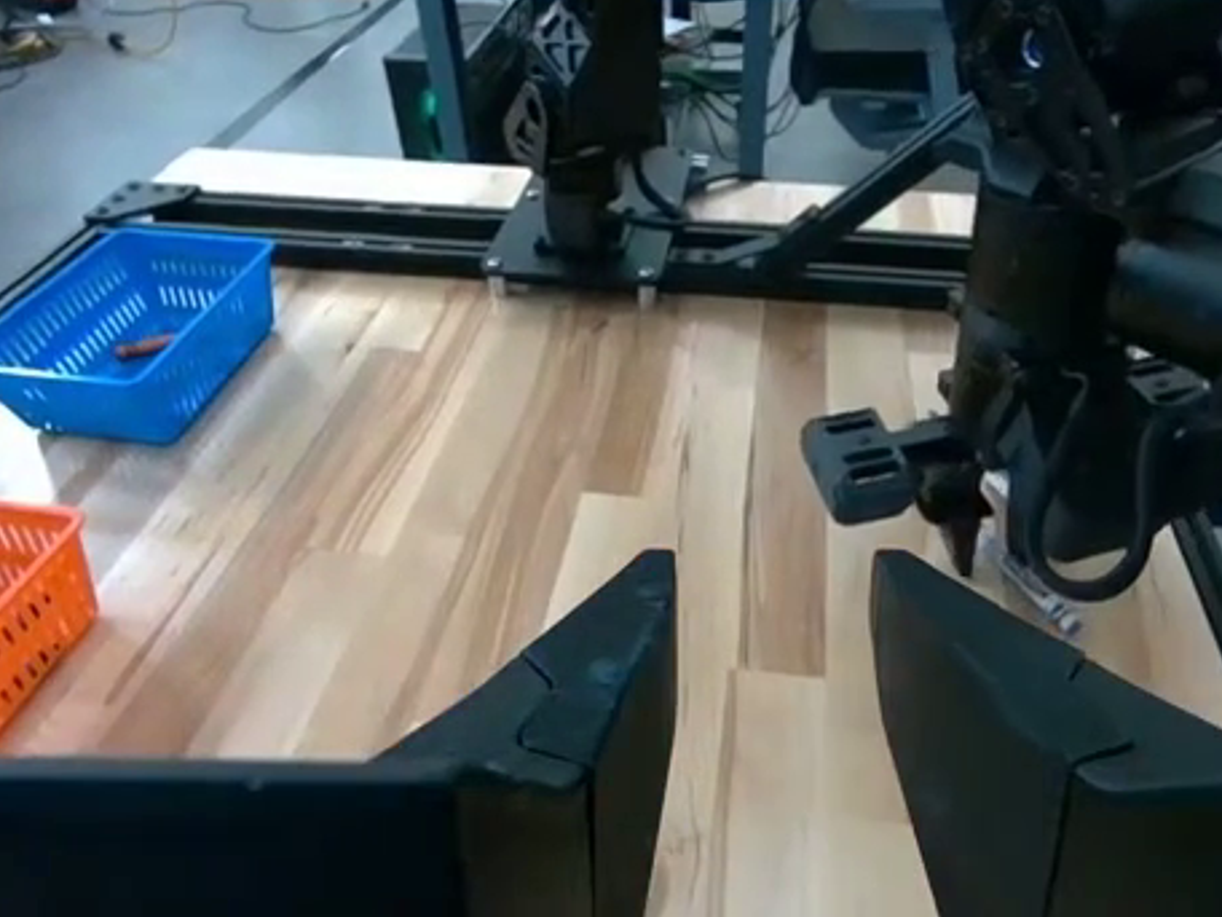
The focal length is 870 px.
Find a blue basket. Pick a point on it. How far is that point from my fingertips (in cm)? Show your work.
Where the fingertips would meet: pixel (785, 596), depth: about 11.0 cm
Blue basket: pixel (154, 285), depth: about 58.4 cm
Ahead = object depth - fingertip depth = 58.4 - 11.0 = 47.4 cm
Right of the fingertips: about -38.4 cm
Down from the fingertips: about -12.7 cm
Distance = sqrt(ahead^2 + right^2 + down^2) = sqrt(47.4^2 + (-38.4)^2 + (-12.7)^2) = 62.3 cm
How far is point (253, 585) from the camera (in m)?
0.424
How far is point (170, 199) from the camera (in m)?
0.675
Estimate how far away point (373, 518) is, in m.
0.459
